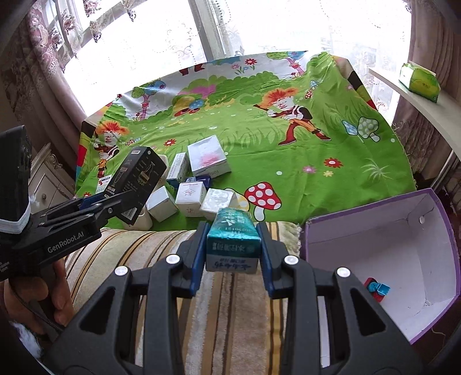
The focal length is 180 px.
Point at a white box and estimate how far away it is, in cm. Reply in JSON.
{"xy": [207, 156], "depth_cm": 32.6}
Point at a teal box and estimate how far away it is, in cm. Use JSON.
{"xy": [232, 238], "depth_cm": 9.6}
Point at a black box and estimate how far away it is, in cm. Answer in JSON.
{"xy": [141, 170], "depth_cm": 17.2}
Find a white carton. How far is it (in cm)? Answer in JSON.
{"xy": [160, 206], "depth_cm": 27.2}
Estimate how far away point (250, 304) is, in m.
0.122
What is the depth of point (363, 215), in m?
0.227
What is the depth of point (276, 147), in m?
0.353
